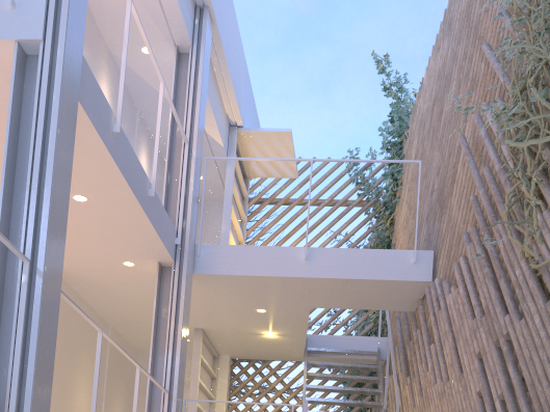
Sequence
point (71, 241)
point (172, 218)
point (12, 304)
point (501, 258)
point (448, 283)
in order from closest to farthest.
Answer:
point (12, 304) → point (501, 258) → point (448, 283) → point (71, 241) → point (172, 218)

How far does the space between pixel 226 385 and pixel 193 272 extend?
1.77 meters

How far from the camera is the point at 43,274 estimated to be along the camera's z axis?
2.56 metres

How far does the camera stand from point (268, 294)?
16.1ft

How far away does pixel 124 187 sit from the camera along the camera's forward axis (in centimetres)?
376

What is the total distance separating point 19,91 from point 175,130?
6.80 ft

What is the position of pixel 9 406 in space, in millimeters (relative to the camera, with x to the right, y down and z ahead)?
(-761, 552, 2400)

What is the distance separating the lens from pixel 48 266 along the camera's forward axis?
2599mm

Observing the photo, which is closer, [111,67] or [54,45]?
[54,45]

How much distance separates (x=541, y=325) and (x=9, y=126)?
1.67m

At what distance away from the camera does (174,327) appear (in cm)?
440

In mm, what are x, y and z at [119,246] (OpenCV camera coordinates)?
(-771, 201, 4389)

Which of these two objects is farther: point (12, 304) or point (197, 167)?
point (197, 167)

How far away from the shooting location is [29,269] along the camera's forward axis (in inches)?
101

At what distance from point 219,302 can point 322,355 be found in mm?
1327

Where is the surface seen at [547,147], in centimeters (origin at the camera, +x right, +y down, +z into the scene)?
(78, -15, 267)

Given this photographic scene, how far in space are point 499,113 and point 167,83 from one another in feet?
9.07

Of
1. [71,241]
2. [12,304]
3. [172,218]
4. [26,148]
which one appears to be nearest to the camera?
[12,304]

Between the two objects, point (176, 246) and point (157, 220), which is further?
point (176, 246)

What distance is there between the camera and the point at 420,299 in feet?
15.4

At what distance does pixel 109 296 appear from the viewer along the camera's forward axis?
5153 millimetres

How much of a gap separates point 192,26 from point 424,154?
1509mm

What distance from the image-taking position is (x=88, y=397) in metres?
5.26
